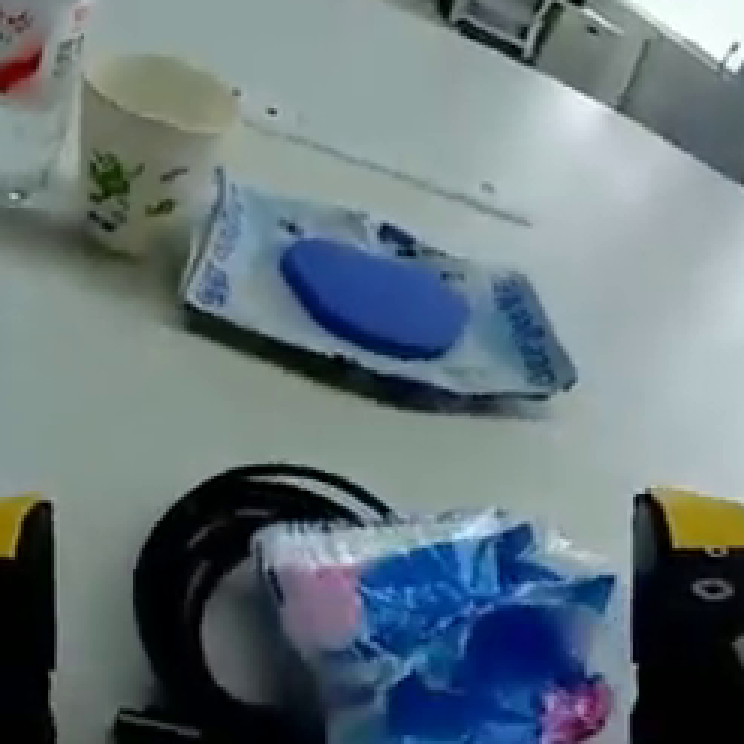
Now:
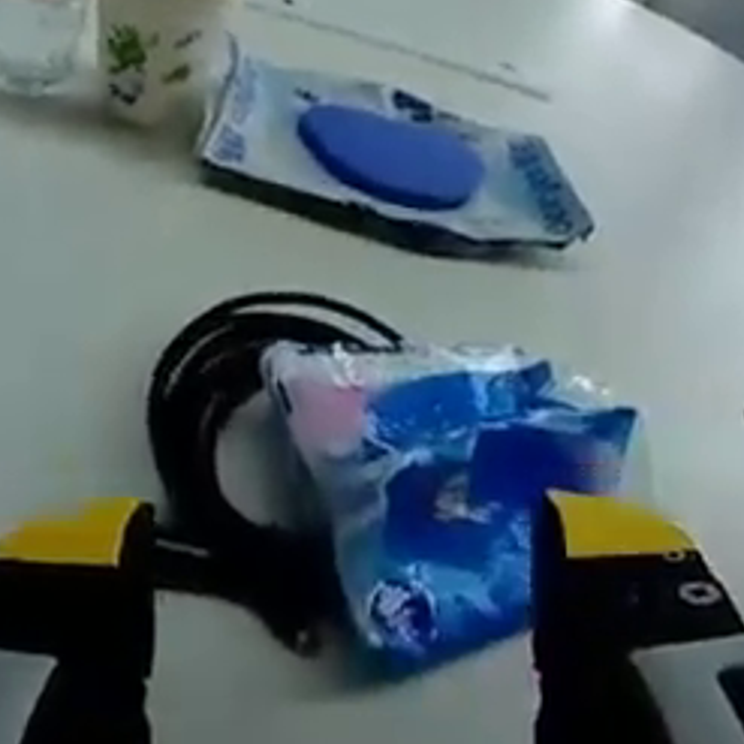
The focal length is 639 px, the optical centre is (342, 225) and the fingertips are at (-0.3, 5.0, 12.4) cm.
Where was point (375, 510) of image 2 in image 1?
[370, 707]
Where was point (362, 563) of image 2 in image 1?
out of view
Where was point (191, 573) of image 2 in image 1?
out of view
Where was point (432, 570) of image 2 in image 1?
out of view
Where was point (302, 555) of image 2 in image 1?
[288, 726]
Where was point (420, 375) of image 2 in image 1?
[407, 548]
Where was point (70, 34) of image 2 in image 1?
[50, 149]
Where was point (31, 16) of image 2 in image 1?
[9, 125]
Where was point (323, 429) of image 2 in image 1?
[316, 622]
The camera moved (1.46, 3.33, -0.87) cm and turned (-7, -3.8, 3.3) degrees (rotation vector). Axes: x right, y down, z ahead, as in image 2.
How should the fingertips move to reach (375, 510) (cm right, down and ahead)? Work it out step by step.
In image 1: (370, 707)
Lens distortion: too large to triangulate
Depth ≈ 14.6 cm
Right of the camera ≈ 0.8 cm
Down from the camera ≈ 7.0 cm
From the fingertips = (right, down, depth) - fingertips = (0.8, 7.0, 14.6) - (-0.3, 5.0, 12.4) = (1.1, 2.0, 2.2) cm
Between the fingers? no
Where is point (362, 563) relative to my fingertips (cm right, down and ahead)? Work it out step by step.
In image 1: out of view, so can't triangulate
Depth ≈ 14.8 cm
Right of the camera ≈ 0.5 cm
Down from the camera ≈ 8.7 cm
From the fingertips = (right, down, depth) - fingertips = (0.5, 8.7, 14.8) - (-0.3, 5.0, 12.4) = (0.8, 3.7, 2.4) cm
Between the fingers? no
